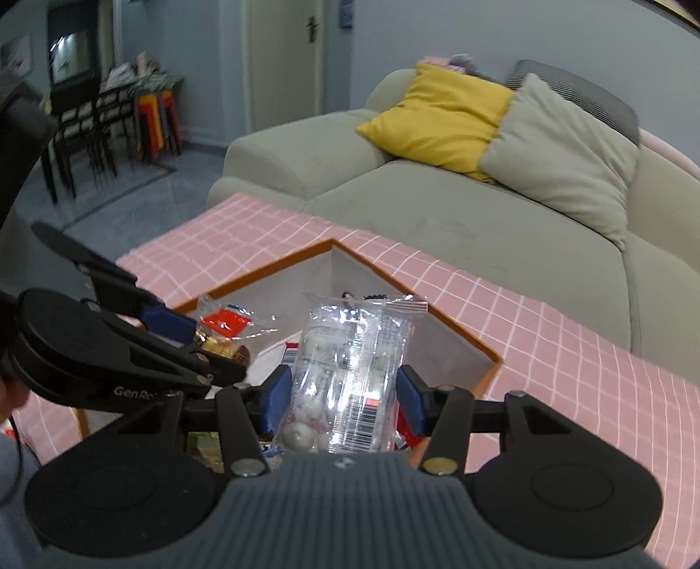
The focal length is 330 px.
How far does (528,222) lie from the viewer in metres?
0.626

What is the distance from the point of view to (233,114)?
77.16 inches

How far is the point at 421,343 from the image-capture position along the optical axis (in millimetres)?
300

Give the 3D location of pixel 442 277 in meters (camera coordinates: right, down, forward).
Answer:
(0.148, -0.028, 0.484)

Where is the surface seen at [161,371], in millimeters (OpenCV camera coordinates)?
(-74, 30, 114)

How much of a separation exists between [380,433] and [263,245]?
447mm

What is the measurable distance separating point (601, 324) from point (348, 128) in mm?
835

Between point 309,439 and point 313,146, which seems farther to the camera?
point 313,146

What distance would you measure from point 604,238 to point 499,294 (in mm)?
466

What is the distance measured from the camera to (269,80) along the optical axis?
2059mm

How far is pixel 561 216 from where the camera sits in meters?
0.666

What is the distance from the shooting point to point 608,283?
50.8 cm

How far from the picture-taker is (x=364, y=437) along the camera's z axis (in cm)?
11.8

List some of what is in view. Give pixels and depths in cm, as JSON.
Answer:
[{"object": "box", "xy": [455, 326], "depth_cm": 25.6}]

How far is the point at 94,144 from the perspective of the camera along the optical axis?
6.623 ft

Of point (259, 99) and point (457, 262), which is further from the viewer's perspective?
point (259, 99)

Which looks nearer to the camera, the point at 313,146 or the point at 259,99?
the point at 313,146

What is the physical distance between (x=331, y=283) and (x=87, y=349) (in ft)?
0.997
